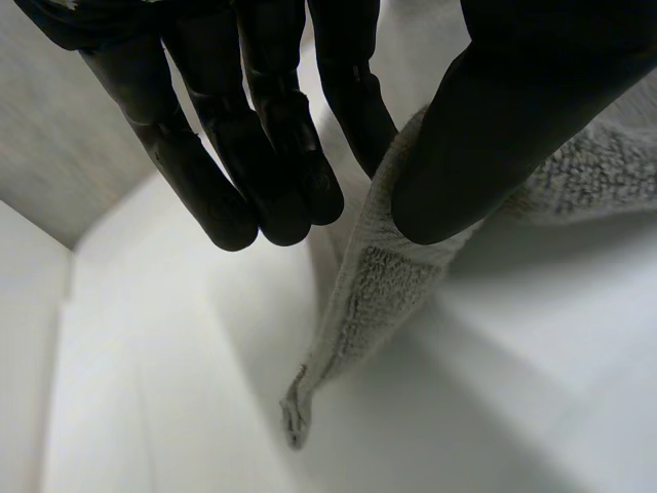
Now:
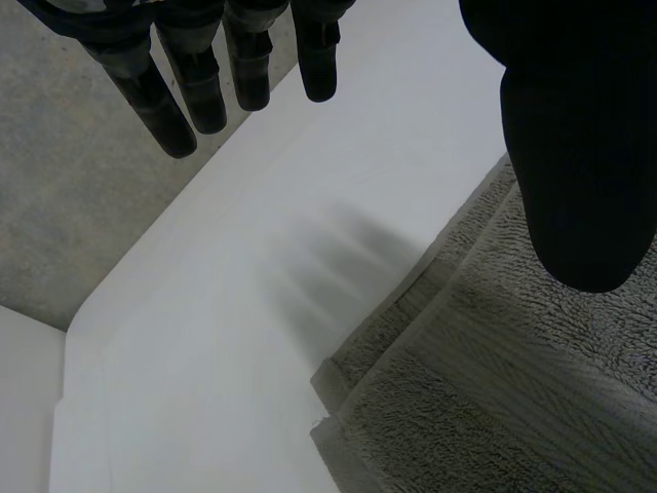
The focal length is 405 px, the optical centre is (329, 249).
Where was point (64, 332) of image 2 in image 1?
[70, 250]
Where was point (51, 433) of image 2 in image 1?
[58, 328]
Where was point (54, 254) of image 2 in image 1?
[76, 166]
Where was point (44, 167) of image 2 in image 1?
[82, 72]
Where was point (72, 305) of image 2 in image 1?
[84, 225]
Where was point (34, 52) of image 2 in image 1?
out of view
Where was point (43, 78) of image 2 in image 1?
out of view
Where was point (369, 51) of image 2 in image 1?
out of view
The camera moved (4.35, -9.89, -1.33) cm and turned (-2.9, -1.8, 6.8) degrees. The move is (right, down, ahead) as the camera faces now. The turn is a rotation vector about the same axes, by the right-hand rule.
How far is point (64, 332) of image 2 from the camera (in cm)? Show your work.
Match in image 1: (70, 250)
Lens distortion: small
Without the rotation = (70, 250) rotated by (2.9, 1.8, -6.8) degrees = (88, 259)
Parallax in y = 259 − 332 = -73 px
Pixels from centre = 259 − 249 = 10 px
Depth = (focal length × move down − pixels from centre × move ahead) / parallax = (405 × (-9.89) − 10 × (-1.33)) / (-73) = (-4005.45 − (-13.3)) / (-73) = -3992.15 / (-73) = 54.7 cm
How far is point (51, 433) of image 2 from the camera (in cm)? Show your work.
Match in image 1: (58, 328)
Lens distortion: small
Without the rotation = (58, 328) rotated by (2.9, 1.8, -6.8) degrees = (88, 335)
Parallax in y = 335 − 433 = -98 px
Pixels from centre = 335 − 249 = 86 px
Depth = (focal length × move down − pixels from centre × move ahead) / parallax = (405 × (-9.89) − 86 × (-1.33)) / (-98) = (-4005.45 − (-114.38)) / (-98) = -3891.07 / (-98) = 39.7 cm
